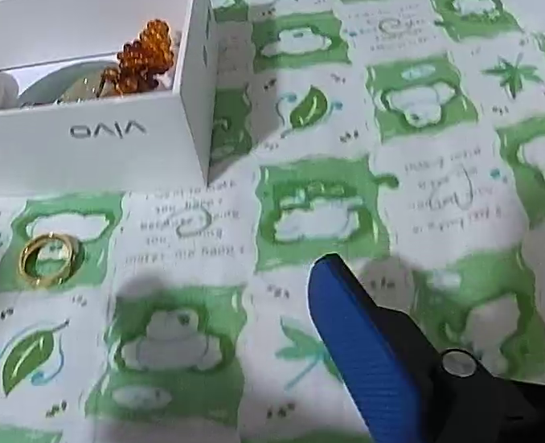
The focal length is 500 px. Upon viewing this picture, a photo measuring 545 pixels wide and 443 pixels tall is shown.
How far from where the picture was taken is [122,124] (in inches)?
5.92

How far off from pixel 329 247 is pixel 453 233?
0.138 feet

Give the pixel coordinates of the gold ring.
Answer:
[49,259]

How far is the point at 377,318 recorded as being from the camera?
3.83 inches

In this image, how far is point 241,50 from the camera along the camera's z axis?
224 mm

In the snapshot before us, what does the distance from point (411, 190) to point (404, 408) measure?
0.100 metres

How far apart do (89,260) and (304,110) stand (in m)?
0.100

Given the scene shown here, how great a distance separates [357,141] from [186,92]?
0.068 m

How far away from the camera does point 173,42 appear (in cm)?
22.5

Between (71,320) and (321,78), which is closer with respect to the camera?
(71,320)

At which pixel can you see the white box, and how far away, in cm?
(29,149), 15.8 cm

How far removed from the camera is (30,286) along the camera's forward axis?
0.514 ft

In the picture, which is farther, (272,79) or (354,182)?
(272,79)

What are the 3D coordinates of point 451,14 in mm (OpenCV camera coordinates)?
(96, -95, 223)

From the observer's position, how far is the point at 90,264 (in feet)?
0.528

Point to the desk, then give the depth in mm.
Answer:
[447, 326], 139 mm

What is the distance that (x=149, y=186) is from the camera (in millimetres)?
176

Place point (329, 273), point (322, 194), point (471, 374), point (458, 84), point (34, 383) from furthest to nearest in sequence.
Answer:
1. point (458, 84)
2. point (322, 194)
3. point (34, 383)
4. point (329, 273)
5. point (471, 374)

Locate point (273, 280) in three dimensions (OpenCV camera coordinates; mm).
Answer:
(1, 18, 153)

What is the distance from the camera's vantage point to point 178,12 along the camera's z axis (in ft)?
0.699
